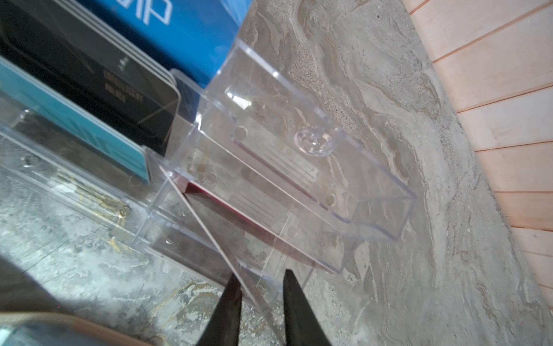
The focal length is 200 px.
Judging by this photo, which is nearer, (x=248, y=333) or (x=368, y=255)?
(x=248, y=333)

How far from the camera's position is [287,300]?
0.263 feet

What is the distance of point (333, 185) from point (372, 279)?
10.2 cm

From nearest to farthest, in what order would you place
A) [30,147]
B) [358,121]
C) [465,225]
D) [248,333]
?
[30,147] < [248,333] < [358,121] < [465,225]

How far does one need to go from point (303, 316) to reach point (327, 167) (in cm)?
14.5

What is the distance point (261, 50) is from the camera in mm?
175

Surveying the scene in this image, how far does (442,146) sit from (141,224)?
0.334 meters

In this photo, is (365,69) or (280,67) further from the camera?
(365,69)

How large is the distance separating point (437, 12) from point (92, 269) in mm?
432

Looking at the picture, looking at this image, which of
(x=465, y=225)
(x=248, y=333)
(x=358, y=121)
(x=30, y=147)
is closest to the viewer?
(x=30, y=147)

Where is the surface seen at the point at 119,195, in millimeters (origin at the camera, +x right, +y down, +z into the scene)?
(-112, 15, 133)

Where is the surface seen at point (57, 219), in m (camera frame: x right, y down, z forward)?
(-0.144, 0.029, 0.120)

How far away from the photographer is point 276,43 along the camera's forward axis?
18.1 cm

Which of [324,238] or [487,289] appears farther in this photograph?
[487,289]

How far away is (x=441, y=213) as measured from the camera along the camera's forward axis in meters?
0.258

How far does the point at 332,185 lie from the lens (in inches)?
7.87

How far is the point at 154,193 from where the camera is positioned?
0.141 m

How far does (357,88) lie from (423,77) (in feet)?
0.341

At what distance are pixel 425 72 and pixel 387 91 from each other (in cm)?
6.8

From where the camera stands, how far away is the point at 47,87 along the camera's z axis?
0.064 meters

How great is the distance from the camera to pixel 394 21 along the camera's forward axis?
23.8cm

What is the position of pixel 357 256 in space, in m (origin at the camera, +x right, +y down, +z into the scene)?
(0.081, 0.078, 0.209)

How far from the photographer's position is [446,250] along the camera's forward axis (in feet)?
0.852
